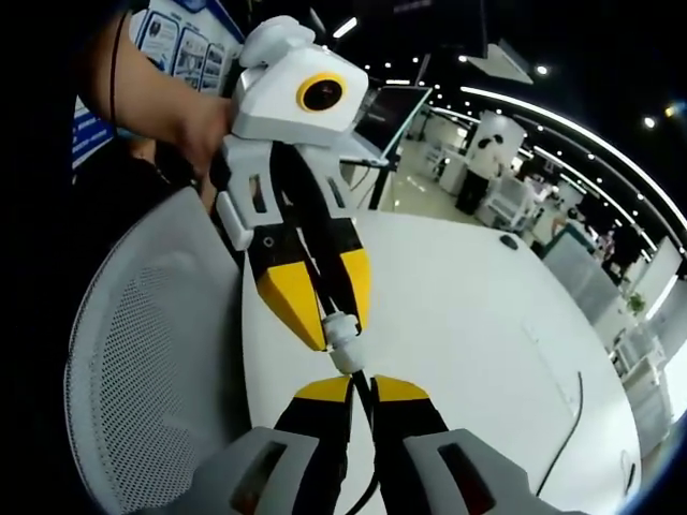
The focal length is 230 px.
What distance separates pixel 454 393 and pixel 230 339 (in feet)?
1.088

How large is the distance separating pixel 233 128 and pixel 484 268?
0.665 meters

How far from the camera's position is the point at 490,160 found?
266.3 cm

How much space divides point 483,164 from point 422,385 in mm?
3514

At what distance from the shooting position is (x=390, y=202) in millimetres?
2647

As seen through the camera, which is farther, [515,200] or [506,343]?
[515,200]

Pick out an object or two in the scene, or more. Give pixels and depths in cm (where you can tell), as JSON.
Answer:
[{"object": "cable", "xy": [365, 394]}, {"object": "gland", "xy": [344, 334], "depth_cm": 11.5}]

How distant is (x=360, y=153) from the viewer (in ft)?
1.799

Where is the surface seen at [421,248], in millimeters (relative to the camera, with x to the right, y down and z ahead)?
(171, -47, 558)

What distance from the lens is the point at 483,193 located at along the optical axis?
2990 mm

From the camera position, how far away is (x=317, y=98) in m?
0.101

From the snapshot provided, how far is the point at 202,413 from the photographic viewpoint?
16.9cm

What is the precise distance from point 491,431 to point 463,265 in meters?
0.425

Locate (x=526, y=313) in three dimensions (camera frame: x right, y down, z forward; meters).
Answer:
(0.471, 0.128, 0.480)

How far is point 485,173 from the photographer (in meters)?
2.783

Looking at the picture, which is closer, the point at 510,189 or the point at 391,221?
the point at 391,221

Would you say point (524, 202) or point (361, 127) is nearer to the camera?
point (361, 127)

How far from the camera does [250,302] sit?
0.312 m
